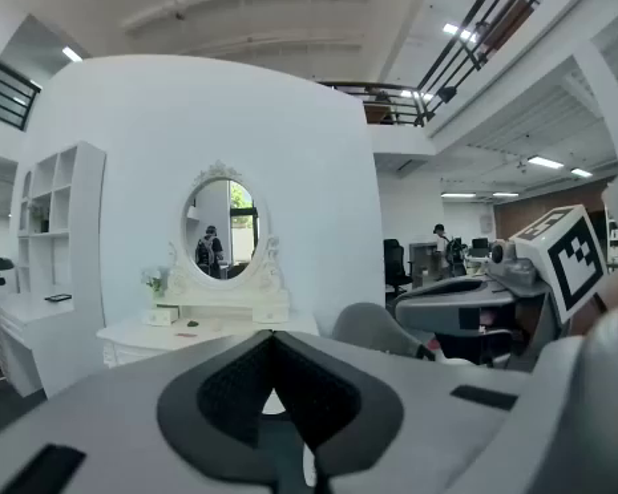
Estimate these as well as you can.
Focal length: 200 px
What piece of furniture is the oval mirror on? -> The white dressing table
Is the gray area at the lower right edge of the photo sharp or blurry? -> Blurry
What is the distance between the vanity @ (197, 333) and point (249, 217), measured point to point (m)? Use a full sentence. -> The vanity @ (197, 333) and point (249, 217) sit about 0.654 metres from each other.
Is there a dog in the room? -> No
